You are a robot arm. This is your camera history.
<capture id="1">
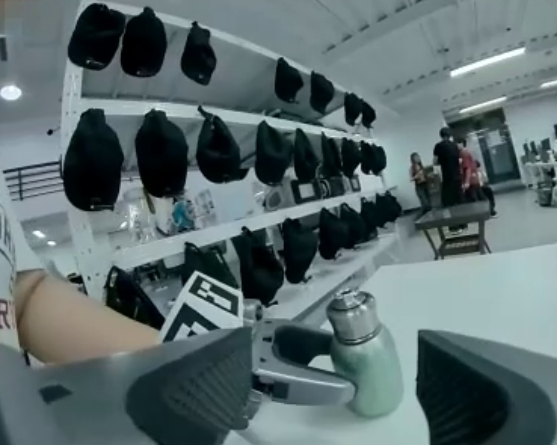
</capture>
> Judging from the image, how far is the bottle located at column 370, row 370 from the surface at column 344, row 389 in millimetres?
About 40 millimeters.
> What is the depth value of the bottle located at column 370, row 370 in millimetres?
About 192 millimeters.
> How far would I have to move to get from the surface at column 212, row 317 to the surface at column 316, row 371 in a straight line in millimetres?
About 105 millimeters.
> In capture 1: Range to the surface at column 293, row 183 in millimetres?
About 1275 millimeters.
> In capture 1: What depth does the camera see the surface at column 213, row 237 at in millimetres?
About 726 millimeters.
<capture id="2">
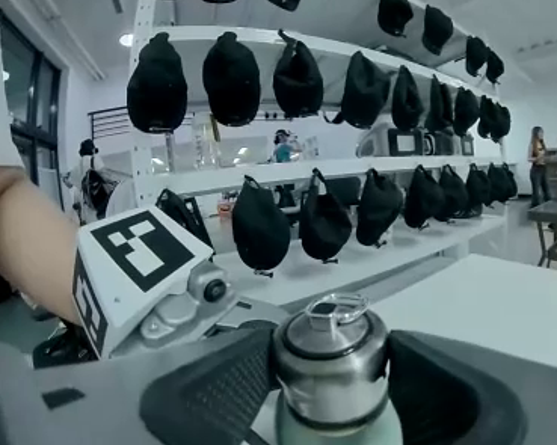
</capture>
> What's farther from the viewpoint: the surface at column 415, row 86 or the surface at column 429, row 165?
The surface at column 429, row 165.
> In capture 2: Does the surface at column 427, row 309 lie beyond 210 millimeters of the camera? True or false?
True.
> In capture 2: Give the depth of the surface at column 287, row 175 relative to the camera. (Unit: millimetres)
About 645 millimeters.
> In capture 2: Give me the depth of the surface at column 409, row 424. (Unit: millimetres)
About 62 millimeters.
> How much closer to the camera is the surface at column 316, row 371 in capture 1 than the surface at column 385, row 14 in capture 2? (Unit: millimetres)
473 millimeters.
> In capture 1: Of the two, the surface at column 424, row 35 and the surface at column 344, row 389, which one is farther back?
The surface at column 424, row 35.
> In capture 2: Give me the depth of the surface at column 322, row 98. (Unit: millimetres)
About 634 millimeters.
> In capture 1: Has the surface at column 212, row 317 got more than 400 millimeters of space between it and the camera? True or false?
False.
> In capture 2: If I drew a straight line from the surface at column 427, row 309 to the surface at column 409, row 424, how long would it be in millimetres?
About 288 millimeters.
